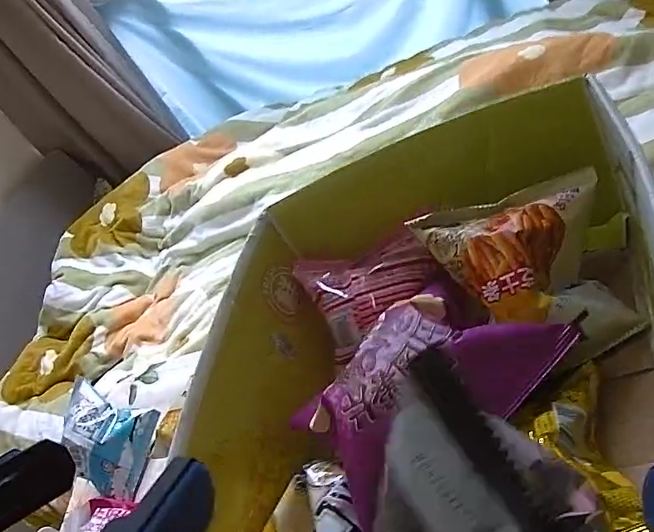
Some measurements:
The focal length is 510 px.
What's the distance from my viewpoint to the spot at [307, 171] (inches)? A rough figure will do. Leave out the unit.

42

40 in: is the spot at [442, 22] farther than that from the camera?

yes

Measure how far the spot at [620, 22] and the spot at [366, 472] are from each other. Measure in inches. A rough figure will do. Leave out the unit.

40

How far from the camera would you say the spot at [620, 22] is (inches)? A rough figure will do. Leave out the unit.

32

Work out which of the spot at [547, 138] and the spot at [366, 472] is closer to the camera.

spot at [366, 472]

